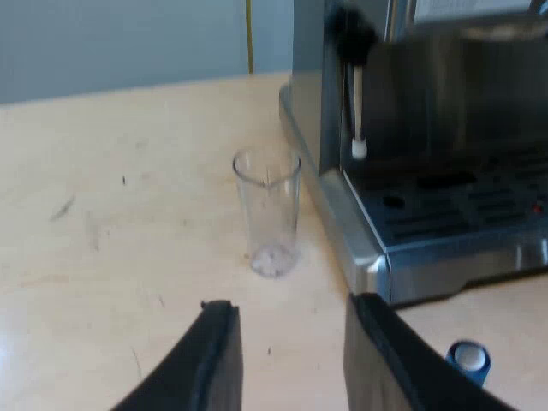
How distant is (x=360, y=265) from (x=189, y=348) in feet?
1.042

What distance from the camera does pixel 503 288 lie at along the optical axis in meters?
0.445

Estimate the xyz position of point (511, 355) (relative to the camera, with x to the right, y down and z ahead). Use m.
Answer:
(0.174, 0.104, 0.396)

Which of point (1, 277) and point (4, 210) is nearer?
point (1, 277)

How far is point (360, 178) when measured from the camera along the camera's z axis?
18.54 inches

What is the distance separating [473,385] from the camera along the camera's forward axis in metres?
0.078

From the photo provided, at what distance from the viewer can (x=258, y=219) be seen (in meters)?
0.411

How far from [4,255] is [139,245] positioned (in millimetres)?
125

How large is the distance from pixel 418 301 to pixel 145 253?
0.250 metres

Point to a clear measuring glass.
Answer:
(268, 212)

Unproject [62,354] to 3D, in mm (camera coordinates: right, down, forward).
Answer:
(-170, 106, 409)

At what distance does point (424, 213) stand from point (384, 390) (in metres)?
0.364

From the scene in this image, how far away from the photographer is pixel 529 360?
39.2 centimetres

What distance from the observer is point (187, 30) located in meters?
0.809

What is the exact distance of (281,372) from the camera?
1.280 feet

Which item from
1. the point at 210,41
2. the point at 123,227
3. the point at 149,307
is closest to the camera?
the point at 149,307

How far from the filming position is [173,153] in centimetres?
60.7

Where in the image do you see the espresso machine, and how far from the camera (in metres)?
[428, 171], 0.476 metres

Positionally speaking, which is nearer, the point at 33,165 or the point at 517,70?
the point at 517,70

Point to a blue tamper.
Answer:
[469, 360]
